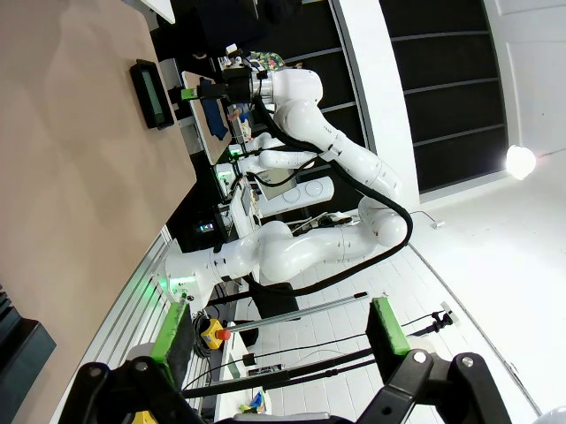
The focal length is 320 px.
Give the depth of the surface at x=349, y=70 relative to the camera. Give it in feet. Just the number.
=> 14.7
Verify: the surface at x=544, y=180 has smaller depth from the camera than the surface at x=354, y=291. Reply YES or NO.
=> NO.
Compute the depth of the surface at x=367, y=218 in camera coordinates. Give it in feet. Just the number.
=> 2.9
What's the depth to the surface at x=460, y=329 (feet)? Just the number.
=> 8.7
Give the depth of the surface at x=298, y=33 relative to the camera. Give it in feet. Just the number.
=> 14.0
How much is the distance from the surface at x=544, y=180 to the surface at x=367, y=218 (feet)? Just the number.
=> 19.4
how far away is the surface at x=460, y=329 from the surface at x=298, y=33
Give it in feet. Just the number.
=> 14.6
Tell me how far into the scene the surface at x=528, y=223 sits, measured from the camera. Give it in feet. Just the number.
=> 12.0
